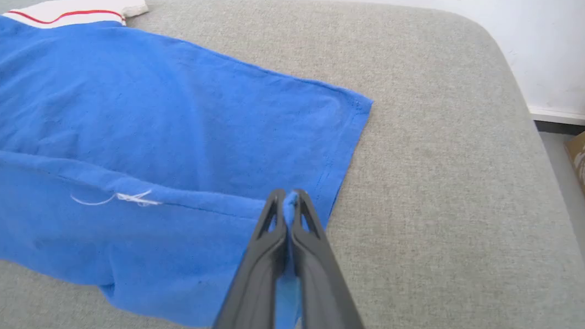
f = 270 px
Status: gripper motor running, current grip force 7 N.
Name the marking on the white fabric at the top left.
A red stripe
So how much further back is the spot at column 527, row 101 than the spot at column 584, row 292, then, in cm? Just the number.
42.2
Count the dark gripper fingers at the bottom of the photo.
There are two gripper fingers.
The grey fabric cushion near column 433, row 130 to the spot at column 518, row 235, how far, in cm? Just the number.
11.1
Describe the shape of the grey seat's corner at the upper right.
Rounded
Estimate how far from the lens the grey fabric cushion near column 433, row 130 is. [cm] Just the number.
25.8
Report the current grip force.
7 N
